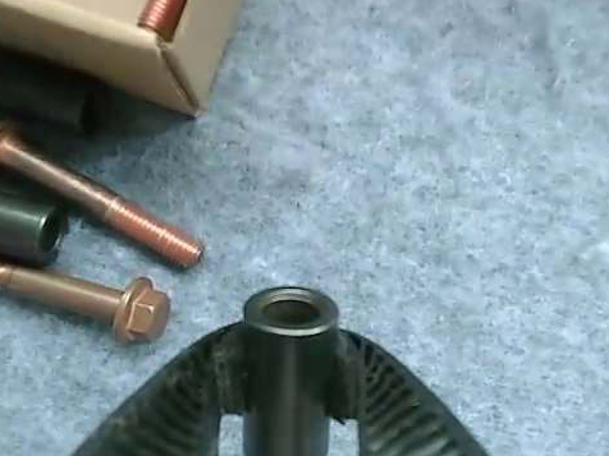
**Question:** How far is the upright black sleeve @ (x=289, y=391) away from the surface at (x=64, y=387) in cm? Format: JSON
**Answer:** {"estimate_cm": 9.4}

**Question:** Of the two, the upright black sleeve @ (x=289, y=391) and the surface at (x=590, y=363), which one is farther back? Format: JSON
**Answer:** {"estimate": "surface at (x=590, y=363)"}

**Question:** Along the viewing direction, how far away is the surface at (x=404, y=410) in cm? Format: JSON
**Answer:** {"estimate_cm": 9.9}

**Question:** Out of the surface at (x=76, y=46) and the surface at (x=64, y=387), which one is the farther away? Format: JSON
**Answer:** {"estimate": "surface at (x=64, y=387)"}

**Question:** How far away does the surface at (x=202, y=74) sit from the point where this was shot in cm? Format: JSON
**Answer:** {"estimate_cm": 16.8}

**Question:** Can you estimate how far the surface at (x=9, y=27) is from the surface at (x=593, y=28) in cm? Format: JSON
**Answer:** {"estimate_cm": 17.2}

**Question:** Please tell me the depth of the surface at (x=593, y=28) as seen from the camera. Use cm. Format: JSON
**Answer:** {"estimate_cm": 18.4}

